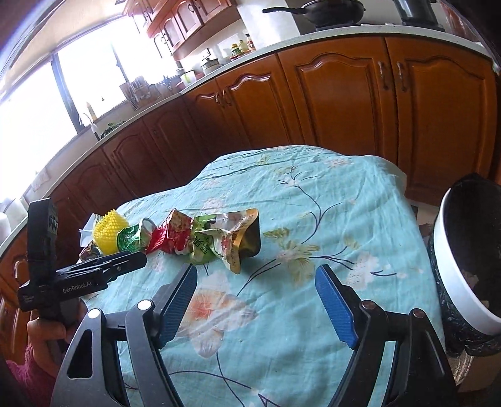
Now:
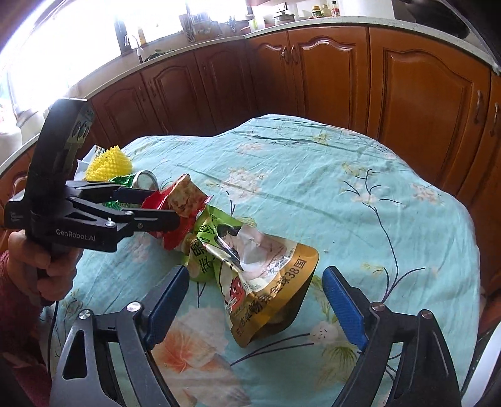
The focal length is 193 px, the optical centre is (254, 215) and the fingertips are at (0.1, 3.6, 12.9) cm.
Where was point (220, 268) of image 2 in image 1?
[213, 242]
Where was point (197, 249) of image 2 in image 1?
[197, 242]
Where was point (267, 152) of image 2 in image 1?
[224, 182]
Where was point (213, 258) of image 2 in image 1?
[207, 242]
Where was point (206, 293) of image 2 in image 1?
[211, 266]
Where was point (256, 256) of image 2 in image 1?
[229, 225]
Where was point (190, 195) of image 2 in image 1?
[182, 218]
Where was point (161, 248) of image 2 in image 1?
[173, 258]
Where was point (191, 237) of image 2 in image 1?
[190, 241]
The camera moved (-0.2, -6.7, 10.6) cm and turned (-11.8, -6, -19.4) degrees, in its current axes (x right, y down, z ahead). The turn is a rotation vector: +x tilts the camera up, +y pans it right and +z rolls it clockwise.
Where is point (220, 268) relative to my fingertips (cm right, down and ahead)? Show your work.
In image 1: (213, 242)
Lens distortion: small
Corrected for the turn = (213, 242) rotated by (11.8, 6, 19.4) degrees = (234, 191)
Parallax in y = 191 - 268 = -77 px
Pixels from centre = 191 - 215 = -24 px
Depth = (focal length * move down - pixels from centre * move ahead) / parallax = (193 * (-6.7) - (-24) * 10.6) / (-77) = (-1293.1 - (-254.4)) / (-77) = -1038.7 / (-77) = 13.5 cm
Right of the camera = (x - centre x) * depth / focal length = (220 - 254) * 13.5 / 193 = -2.4 cm
Down from the camera = (y - centre y) * depth / focal length = (268 - 215) * 13.5 / 193 = 3.7 cm
Offset = (right, down, depth) - fingertips = (-2.4, 3.7, 13.5) - (0.1, 3.6, 12.9) = (-2.5, 0.1, 0.6) cm
Is that point where the fingertips would close? maybe
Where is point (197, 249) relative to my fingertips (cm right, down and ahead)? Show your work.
In image 1: (197, 242)
Lens distortion: small
Corrected for the turn = (197, 242) rotated by (11.8, 6, 19.4) degrees = (219, 186)
Parallax in y = 186 - 249 = -63 px
Pixels from centre = 186 - 215 = -29 px
Depth = (focal length * move down - pixels from centre * move ahead) / parallax = (193 * (-6.7) - (-29) * 10.6) / (-63) = (-1293.1 - (-307.4)) / (-63) = -985.7 / (-63) = 15.6 cm
Right of the camera ~ -4.8 cm
Down from the camera ~ 2.9 cm
Offset = (right, down, depth) - fingertips = (-4.8, 2.9, 15.6) - (0.1, 3.6, 12.9) = (-4.9, -0.7, 2.7) cm
Is that point where the fingertips would close? no
